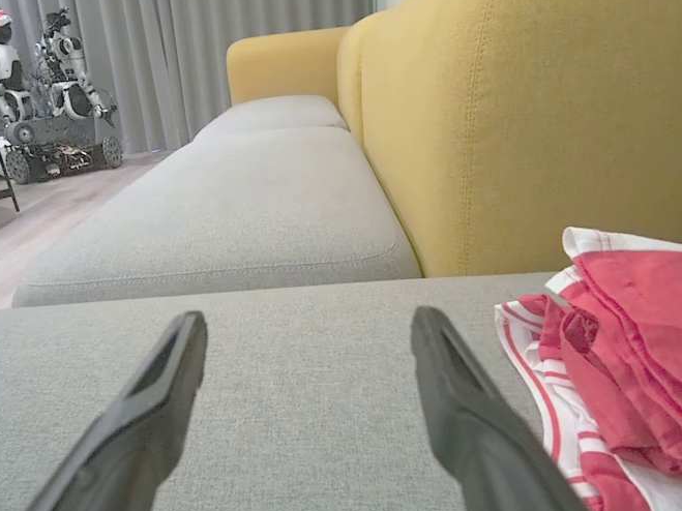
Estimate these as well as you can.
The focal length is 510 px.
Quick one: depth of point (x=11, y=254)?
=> About 178.9 cm
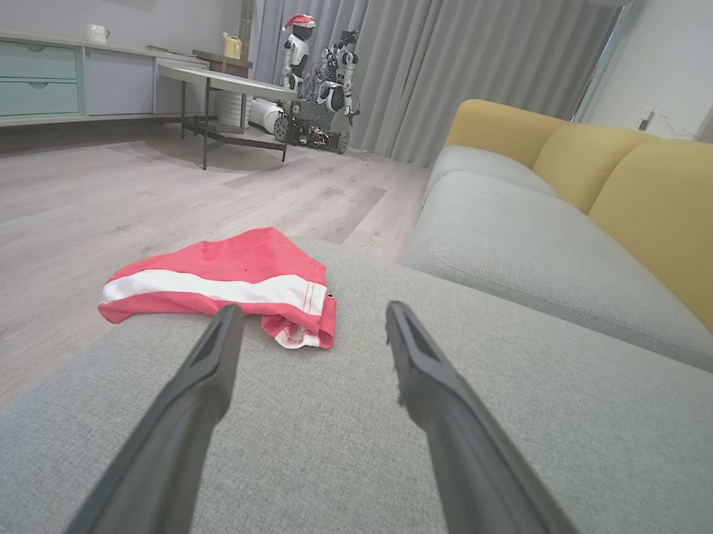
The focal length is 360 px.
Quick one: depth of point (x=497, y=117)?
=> About 273.8 cm
